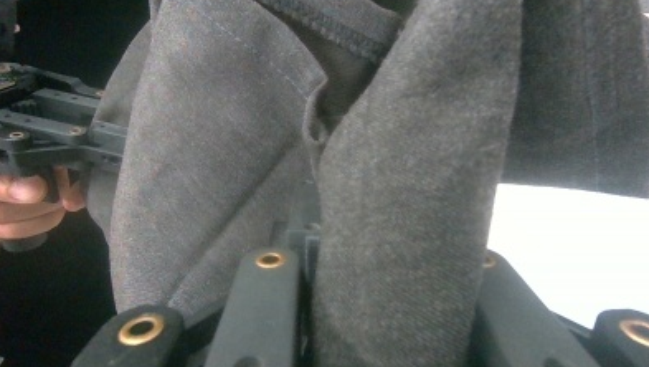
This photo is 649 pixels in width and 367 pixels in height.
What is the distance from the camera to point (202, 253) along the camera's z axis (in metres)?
0.13

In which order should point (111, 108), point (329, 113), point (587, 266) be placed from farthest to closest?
point (587, 266)
point (111, 108)
point (329, 113)

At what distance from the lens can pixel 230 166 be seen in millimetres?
113

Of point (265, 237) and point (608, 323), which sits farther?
point (265, 237)

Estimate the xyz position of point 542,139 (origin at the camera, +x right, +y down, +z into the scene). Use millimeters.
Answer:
(54, -11, 88)

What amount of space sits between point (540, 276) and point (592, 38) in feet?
0.78

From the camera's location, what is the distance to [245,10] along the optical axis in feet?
0.31

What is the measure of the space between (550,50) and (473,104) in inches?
1.30

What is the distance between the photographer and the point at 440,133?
6.1 centimetres

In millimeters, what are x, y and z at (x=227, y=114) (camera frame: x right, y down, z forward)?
(-30, -21, 108)

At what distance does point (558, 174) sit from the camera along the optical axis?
0.298 ft

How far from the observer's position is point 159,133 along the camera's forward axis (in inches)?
4.62

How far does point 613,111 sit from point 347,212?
0.07 m

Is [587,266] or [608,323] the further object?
[587,266]

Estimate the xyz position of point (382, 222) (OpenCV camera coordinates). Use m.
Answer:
(0.010, 0.007, 0.064)

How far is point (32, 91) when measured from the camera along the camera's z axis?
0.20 m

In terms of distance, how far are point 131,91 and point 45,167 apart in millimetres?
55

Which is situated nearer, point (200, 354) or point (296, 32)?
point (200, 354)

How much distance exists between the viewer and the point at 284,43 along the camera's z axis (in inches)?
3.77

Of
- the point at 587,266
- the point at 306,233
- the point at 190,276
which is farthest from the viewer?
the point at 587,266

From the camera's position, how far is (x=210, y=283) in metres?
0.12

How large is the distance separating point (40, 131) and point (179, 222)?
9.7 centimetres

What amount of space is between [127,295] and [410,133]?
0.419 feet
